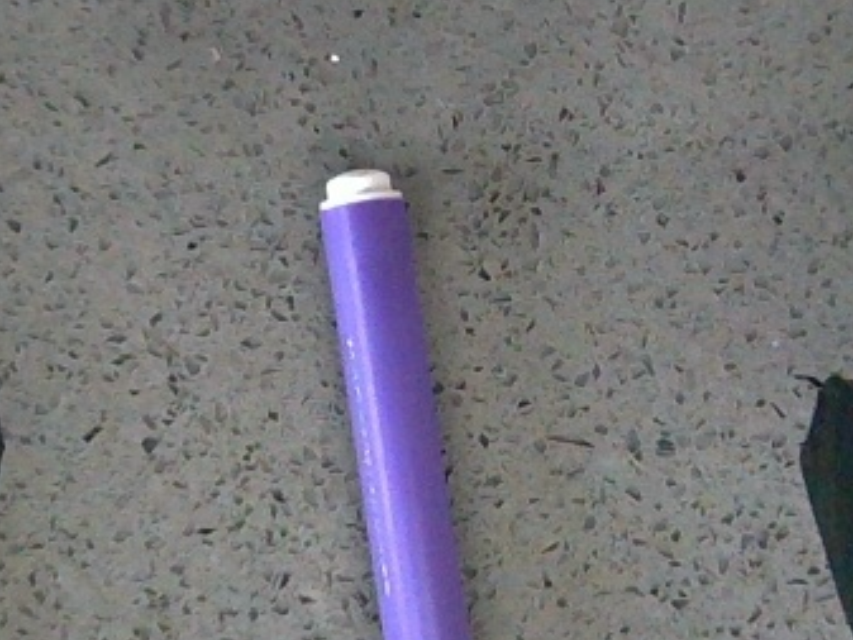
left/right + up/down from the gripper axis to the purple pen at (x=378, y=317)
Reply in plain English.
Shift 5 millimeters to the right and 36 millimeters down.

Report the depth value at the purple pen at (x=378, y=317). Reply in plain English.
177 millimeters or so.

